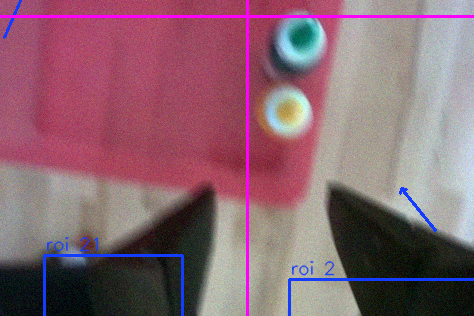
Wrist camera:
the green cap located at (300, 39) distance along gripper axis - 3.1 in
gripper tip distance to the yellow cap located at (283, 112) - 2.9 in
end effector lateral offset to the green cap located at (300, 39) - right by 0.7 in
